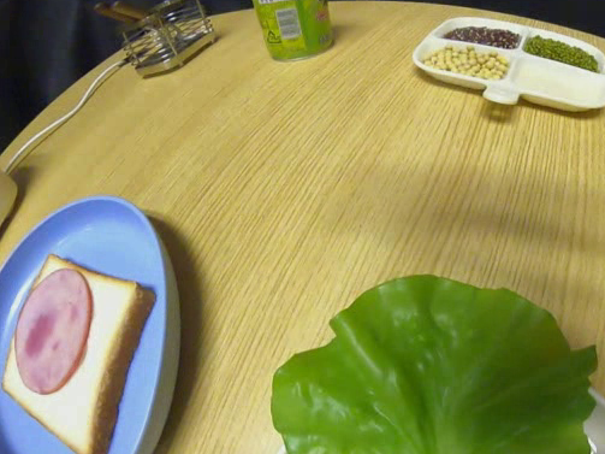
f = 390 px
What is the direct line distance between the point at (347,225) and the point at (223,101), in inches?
about 8.5 inches
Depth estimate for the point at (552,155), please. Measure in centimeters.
about 21.3 centimeters
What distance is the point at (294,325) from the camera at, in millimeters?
about 188 millimeters
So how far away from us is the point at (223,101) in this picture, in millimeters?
about 350 millimeters
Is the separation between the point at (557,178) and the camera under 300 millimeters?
yes
